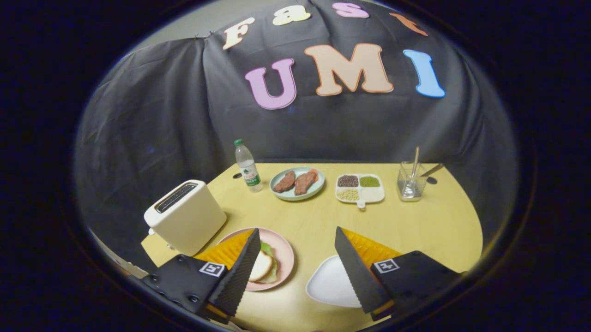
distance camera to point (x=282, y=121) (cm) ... 69.7
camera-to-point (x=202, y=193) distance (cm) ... 35.2
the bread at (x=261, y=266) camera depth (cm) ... 25.2
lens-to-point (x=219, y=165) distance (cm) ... 94.2
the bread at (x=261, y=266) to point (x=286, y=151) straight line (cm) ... 65.2
